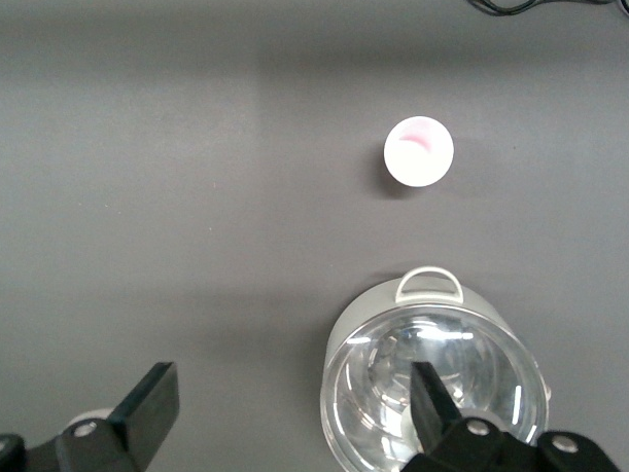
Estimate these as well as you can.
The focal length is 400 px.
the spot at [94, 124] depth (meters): 0.572
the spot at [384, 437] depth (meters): 0.513
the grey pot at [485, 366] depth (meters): 0.501
